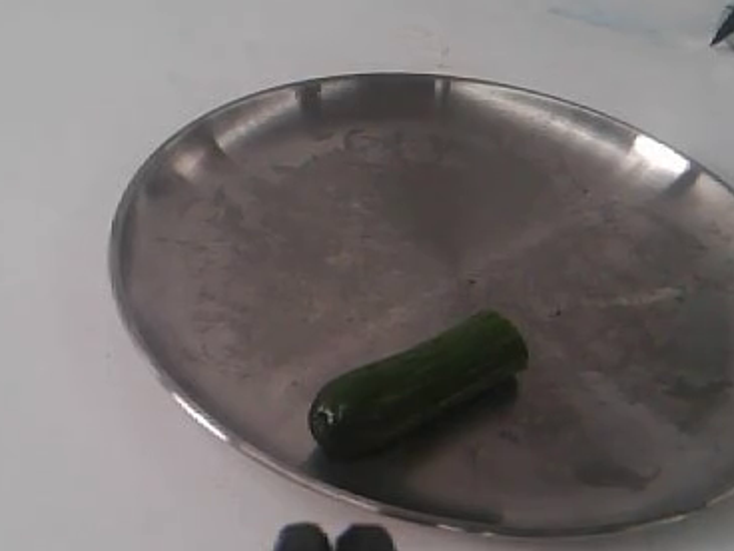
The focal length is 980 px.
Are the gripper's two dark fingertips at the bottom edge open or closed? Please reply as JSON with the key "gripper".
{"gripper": "closed"}
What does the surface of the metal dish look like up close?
It is a dull silvery grey with blotchy smudges and shiny reflections along the rim.
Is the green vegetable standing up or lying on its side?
lying on its side
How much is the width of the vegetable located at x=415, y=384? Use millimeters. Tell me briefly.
Approximately 27 millimeters.
